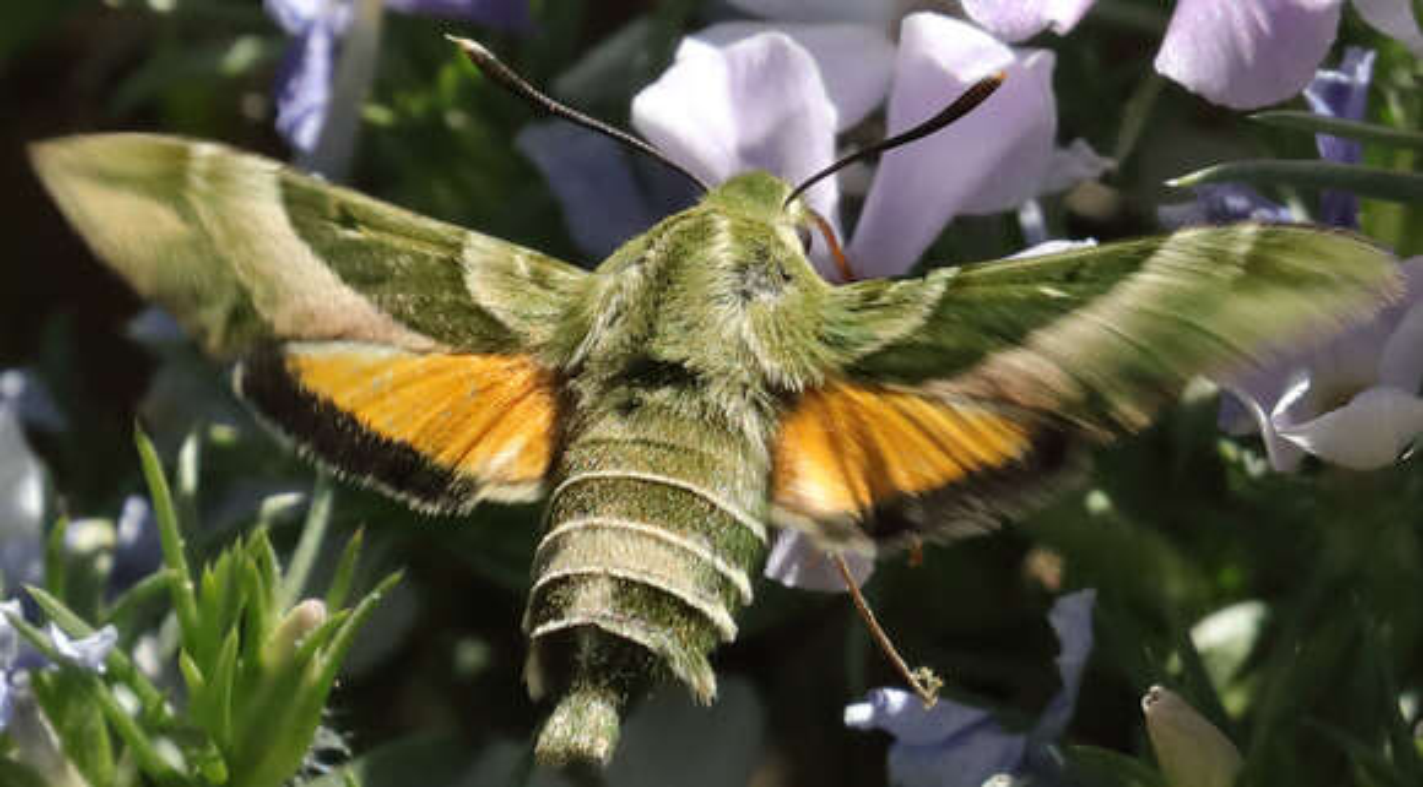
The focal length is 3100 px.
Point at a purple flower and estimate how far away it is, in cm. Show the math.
Location: (796, 140)
Opposite edges: (550, 180), (1105, 160)
Size in the image = √((1105 − 550)² + (180 − 160)²) = 555 px
Real size ≈ 1.7 cm
Distance from the camera = focal length × real size / size in the image = 3100 × 1.7 / 555 = 9.5 cm
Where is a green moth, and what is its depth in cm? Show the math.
Location: (680, 378)
Opposite edges: (72, 221), (1397, 290)
Size in the image = √((1397 − 72)² + (290 − 221)²) = 1327 px
Real size ≈ 3.7 cm
Distance from the camera = focal length × real size / size in the image = 3100 × 3.7 / 1327 = 8.6 cm
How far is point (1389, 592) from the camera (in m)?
0.097
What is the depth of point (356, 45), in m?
0.109
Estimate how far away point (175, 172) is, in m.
0.089
